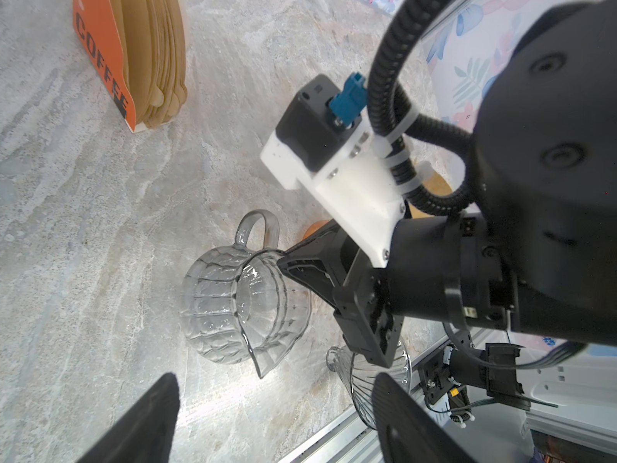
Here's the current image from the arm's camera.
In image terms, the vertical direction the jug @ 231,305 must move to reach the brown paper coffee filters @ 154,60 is up.
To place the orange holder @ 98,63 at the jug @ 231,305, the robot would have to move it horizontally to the right in the image.
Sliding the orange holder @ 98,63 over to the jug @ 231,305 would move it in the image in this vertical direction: down.
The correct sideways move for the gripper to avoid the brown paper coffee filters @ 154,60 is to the right.
